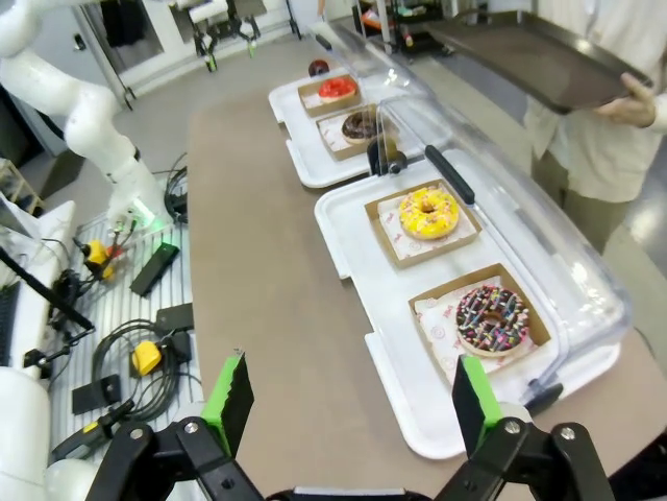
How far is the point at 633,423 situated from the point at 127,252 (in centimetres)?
113.9

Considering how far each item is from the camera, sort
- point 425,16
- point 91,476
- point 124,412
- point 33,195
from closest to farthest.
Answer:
point 91,476 → point 124,412 → point 33,195 → point 425,16

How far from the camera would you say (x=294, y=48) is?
3.63m

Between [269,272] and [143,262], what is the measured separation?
0.48 m

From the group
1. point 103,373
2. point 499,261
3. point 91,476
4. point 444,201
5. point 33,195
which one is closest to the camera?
point 91,476

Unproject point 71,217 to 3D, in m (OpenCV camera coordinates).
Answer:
(-0.877, -0.139, 1.045)

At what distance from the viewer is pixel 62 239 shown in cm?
96.7

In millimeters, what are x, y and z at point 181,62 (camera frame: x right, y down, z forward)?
(-1874, -2421, 3956)

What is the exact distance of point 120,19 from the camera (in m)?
3.20

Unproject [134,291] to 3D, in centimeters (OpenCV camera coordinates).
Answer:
(-48.1, 7.8, 82.5)

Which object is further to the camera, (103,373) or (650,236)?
(650,236)

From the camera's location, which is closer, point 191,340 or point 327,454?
point 327,454

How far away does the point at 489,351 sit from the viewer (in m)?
0.42

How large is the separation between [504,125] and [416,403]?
7.126 ft

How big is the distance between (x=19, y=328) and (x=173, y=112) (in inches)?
121.18

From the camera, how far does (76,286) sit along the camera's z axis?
841 mm

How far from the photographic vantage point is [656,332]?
1.15 metres

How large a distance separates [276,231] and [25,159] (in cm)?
504.2

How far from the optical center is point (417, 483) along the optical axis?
0.37 meters

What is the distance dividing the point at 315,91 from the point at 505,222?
0.74m

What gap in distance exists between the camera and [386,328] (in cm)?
49.6

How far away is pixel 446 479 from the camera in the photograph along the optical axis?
367 mm
